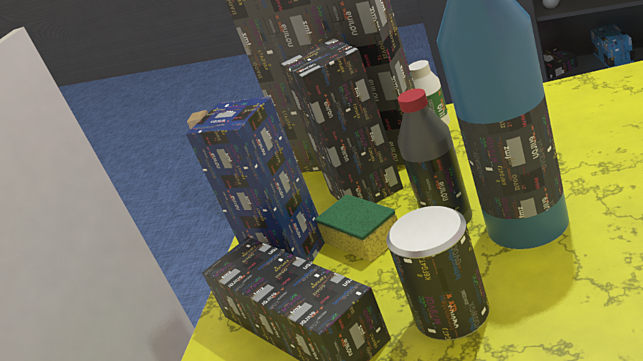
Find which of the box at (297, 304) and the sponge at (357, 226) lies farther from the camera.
sponge
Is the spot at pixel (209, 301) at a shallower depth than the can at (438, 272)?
no
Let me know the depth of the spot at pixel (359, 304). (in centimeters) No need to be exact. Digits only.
65
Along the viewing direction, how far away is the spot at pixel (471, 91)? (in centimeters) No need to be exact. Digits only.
65
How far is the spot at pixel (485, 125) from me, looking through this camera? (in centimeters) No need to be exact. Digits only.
67
